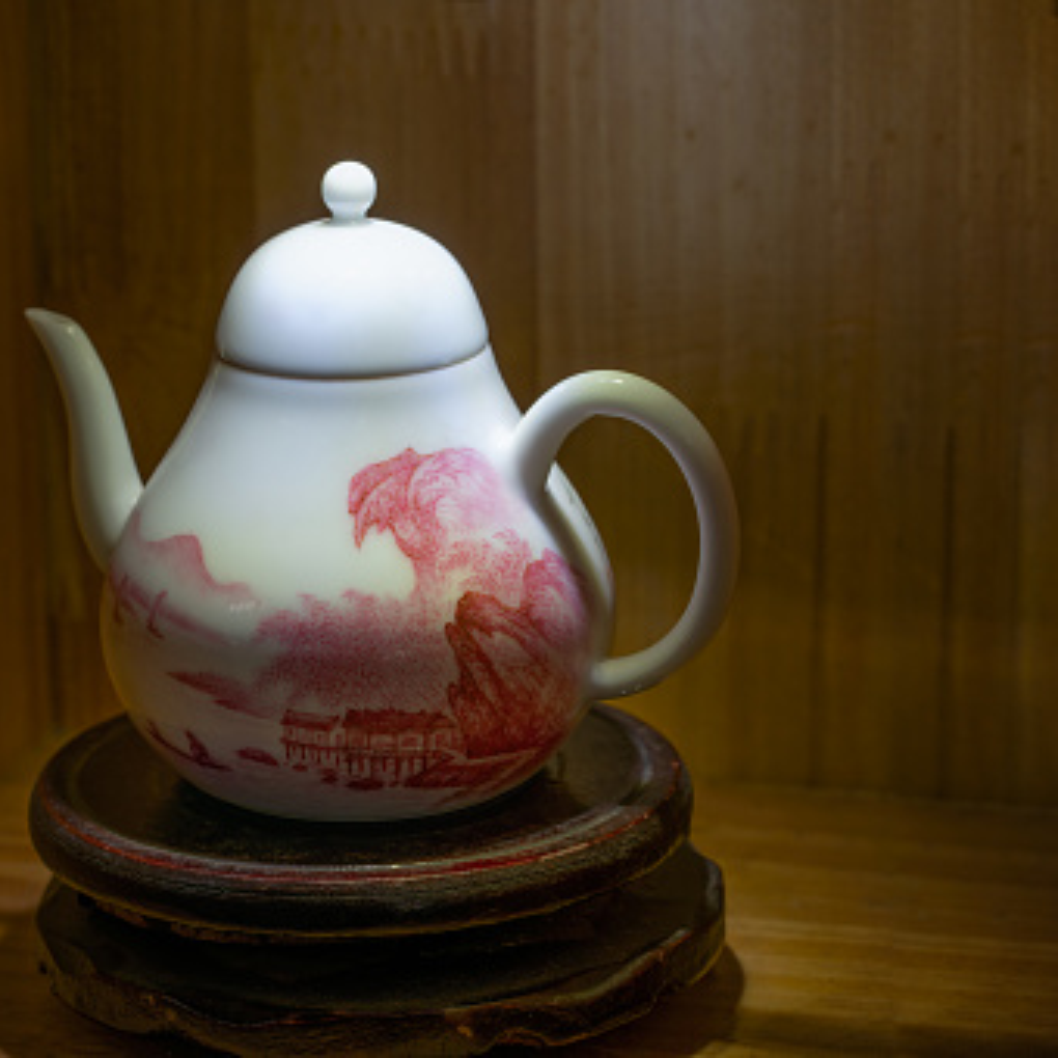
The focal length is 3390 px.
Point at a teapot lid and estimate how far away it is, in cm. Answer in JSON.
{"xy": [350, 297], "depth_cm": 70.6}
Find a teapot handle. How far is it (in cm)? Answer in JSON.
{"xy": [698, 477], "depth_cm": 71.3}
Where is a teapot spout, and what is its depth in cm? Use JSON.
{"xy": [91, 434], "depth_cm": 74.7}
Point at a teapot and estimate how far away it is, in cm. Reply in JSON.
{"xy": [365, 536], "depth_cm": 69.7}
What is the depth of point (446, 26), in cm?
83.8
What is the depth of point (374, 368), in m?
0.70
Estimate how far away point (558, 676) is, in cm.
71.0
